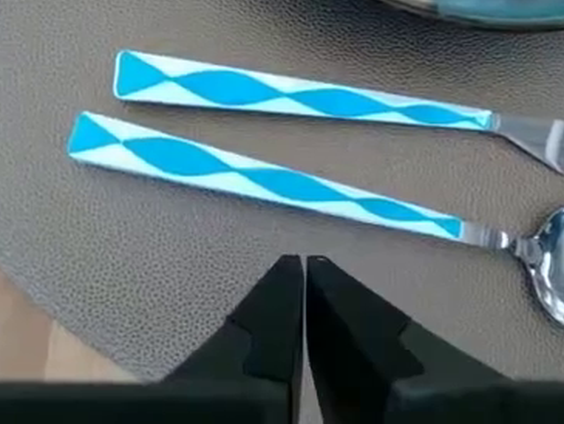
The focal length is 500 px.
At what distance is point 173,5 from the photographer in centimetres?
16.2

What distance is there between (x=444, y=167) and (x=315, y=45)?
5.9 cm

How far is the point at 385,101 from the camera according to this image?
0.538 feet

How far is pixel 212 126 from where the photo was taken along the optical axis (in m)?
0.160

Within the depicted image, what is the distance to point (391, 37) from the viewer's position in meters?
0.170

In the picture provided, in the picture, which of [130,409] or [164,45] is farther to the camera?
[164,45]

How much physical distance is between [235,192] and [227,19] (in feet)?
0.192

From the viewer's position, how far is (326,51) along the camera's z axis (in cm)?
16.7

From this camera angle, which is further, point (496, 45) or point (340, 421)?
point (496, 45)

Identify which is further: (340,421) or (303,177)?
(303,177)

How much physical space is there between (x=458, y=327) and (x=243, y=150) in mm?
88

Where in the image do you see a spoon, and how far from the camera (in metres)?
(385, 211), 0.160 metres

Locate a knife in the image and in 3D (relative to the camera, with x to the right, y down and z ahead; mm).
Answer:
[308, 99], at (8, -36, 160)

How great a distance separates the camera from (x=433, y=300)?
0.162 metres

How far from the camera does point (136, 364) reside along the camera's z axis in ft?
0.492

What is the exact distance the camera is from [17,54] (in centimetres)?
15.4

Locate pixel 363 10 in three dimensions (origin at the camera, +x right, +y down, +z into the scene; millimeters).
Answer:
(28, -69, 170)

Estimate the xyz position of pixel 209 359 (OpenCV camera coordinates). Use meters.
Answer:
(-0.009, 0.018, 0.062)

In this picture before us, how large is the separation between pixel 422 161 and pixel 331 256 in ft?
0.143
